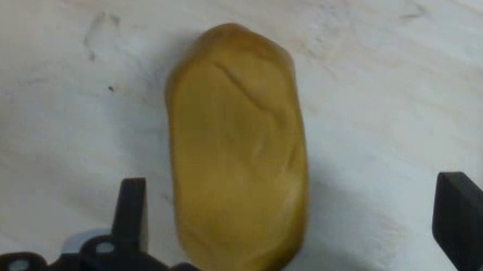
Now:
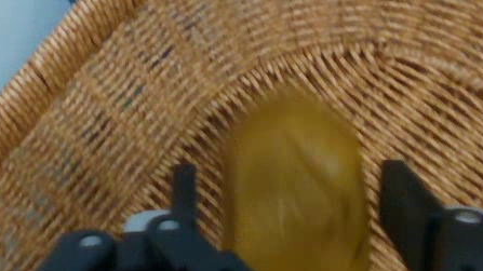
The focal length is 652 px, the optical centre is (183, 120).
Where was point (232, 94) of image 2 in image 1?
out of view
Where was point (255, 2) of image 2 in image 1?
out of view
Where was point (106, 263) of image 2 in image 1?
on the gripper
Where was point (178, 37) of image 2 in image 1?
out of view
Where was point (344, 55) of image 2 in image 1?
out of view
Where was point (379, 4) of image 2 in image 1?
out of view
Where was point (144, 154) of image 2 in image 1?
out of view
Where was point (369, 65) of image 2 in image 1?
out of view
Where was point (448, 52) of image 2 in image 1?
out of view
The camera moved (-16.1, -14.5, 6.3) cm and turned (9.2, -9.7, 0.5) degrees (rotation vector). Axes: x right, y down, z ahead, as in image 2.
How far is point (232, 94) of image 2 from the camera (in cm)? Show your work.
Same point in image 1: out of view, so can't triangulate
Estimated depth ≈ 29.7 cm
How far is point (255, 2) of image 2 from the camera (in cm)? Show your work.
Same point in image 1: out of view, so can't triangulate
Estimated depth ≈ 28.7 cm
